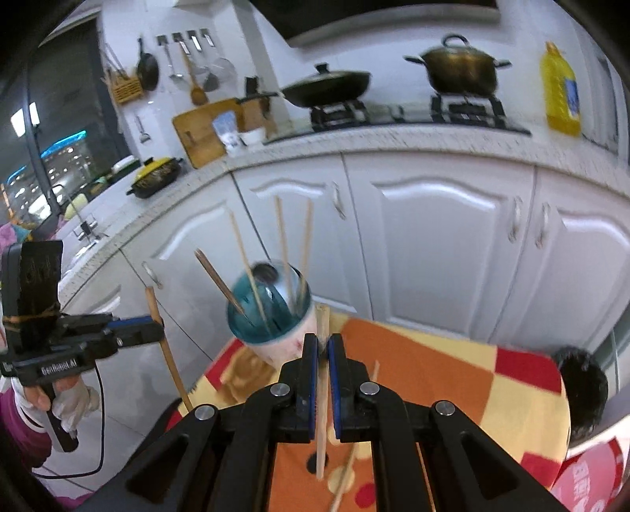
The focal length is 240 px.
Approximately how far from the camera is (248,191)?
799 millimetres

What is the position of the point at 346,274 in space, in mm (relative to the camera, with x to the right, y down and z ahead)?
(100, -17, 830)

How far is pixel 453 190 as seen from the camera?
0.439 m

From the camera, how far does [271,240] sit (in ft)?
3.068

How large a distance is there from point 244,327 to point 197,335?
1.949 ft

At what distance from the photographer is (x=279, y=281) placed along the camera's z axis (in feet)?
1.157

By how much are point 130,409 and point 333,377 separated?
3.101 feet

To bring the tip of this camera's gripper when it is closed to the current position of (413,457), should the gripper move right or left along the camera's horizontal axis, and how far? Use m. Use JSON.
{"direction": "right", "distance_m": 0.024}

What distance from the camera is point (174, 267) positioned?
0.684 m

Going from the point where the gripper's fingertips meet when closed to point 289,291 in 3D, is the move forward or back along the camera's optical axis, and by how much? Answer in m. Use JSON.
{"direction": "forward", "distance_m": 0.212}

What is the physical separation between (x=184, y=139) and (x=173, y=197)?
0.429 metres

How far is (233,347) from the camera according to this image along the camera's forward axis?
1.439 ft

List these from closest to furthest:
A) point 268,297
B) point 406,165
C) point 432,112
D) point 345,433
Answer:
point 345,433 → point 268,297 → point 406,165 → point 432,112

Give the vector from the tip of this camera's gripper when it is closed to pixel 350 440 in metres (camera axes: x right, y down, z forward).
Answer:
(0.010, 0.017, -0.062)

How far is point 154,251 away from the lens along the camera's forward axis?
2.026ft

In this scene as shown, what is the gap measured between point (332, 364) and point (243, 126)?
4.011ft

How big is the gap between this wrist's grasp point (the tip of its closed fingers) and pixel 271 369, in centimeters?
28.7

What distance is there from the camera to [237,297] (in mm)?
344

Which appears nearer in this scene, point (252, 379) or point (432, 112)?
point (252, 379)

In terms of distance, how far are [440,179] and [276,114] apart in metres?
0.950

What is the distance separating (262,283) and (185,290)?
52.6 cm

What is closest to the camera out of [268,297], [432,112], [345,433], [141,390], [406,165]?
[345,433]

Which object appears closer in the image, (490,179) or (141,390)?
(490,179)

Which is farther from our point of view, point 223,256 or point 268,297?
point 223,256

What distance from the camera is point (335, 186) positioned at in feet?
1.969

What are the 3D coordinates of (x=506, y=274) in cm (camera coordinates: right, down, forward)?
(47.5, -1.3, 47.1)

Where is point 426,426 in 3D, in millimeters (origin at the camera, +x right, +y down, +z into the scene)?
(36, 48, 63)
